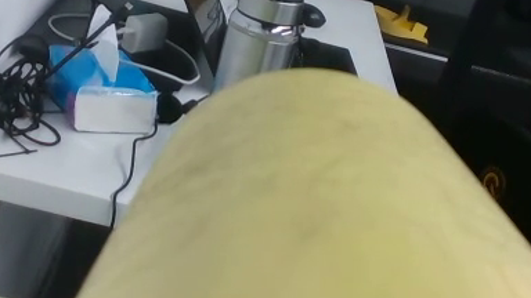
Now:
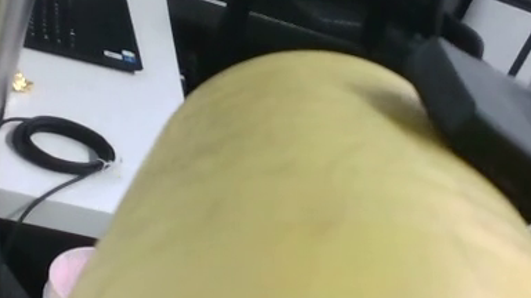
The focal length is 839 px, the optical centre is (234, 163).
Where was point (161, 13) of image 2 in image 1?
[383, 70]
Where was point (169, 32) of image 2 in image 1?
[394, 88]
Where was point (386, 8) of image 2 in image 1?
out of view
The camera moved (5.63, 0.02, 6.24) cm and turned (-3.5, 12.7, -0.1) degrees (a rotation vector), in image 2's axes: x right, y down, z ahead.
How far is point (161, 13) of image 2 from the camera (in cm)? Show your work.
Match in image 1: (383, 70)
Lens distortion: small
Corrected for the turn = (383, 70) rotated by (3.5, -12.7, 0.1) degrees = (196, 19)
Disparity in x = 196 − 161 = 35 px
Pixels from centre = 196 − 234 = -38 px
Depth = (focal length × move right − pixels from centre × move ahead) / disparity = (839 × 5.63 − (-38) × 6.24) / 35 = (4723.57 − (-237.12)) / 35 = 4960.69 / 35 = 141.7 cm
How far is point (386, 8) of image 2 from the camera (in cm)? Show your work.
Match in image 1: out of view, so can't triangulate
Estimated depth ≈ 140.8 cm
